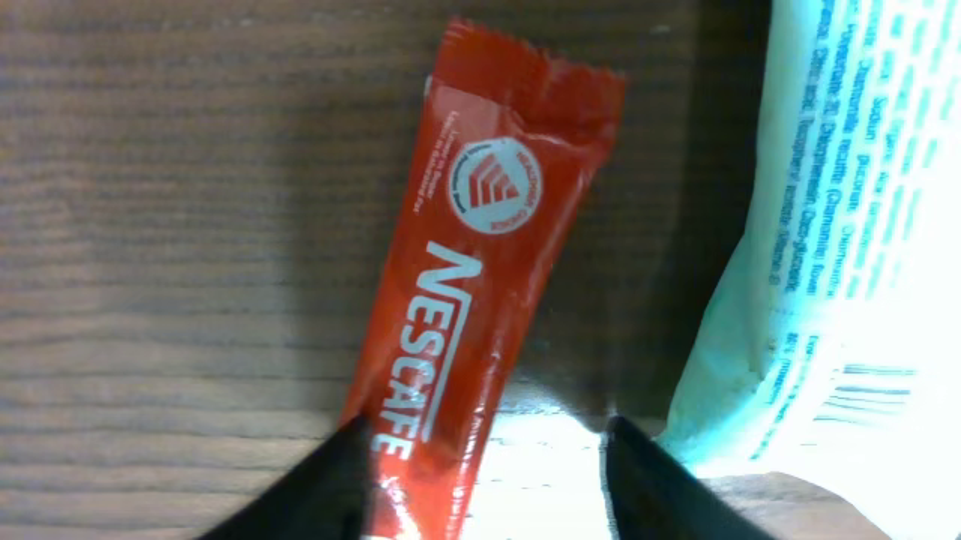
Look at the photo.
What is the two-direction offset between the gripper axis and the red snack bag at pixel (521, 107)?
0.3 in right; 2.4 in up
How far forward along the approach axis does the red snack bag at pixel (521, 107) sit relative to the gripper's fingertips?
0.6 in
